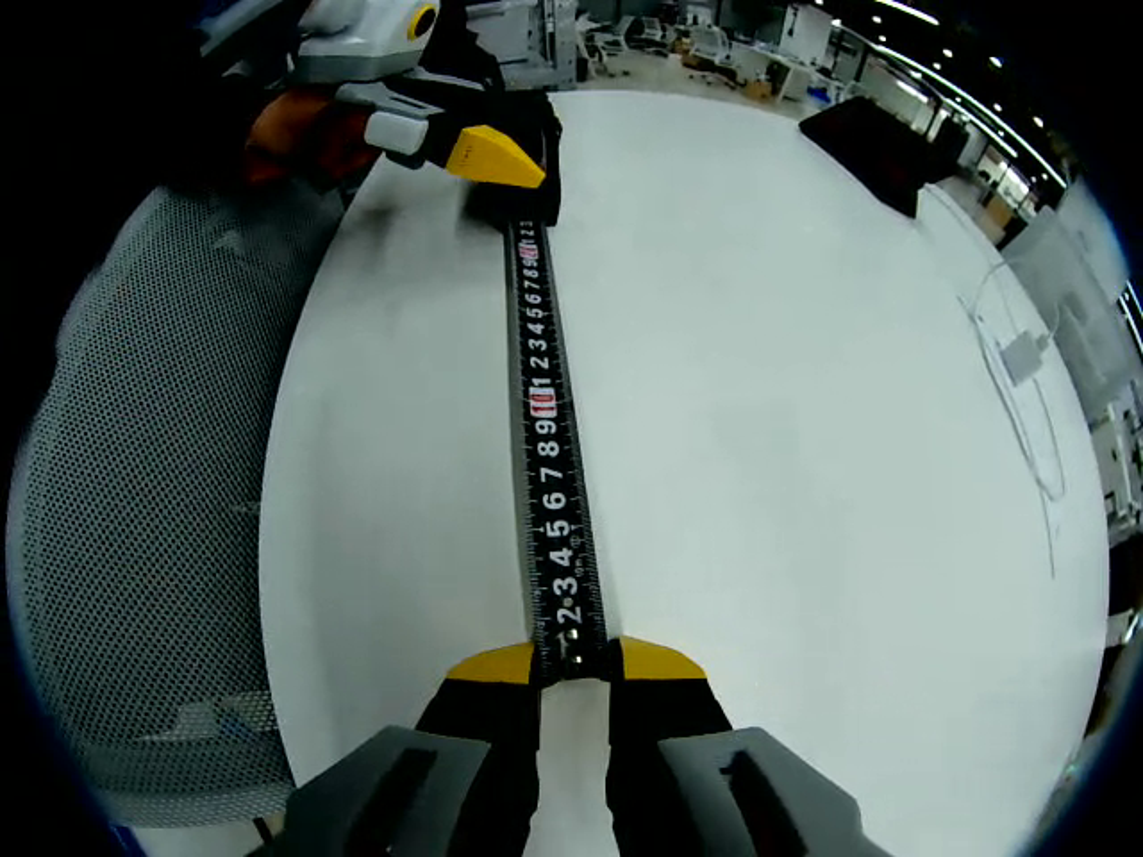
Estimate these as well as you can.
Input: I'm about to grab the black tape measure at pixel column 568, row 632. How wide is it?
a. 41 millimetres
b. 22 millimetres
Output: b. 22 millimetres
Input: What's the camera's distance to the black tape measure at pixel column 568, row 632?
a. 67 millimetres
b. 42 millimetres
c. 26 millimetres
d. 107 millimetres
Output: d. 107 millimetres
